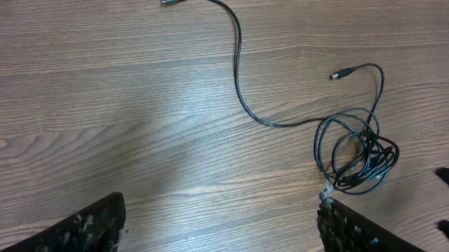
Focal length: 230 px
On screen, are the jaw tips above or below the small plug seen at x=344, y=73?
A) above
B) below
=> B)
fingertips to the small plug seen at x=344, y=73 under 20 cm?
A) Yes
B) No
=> B)
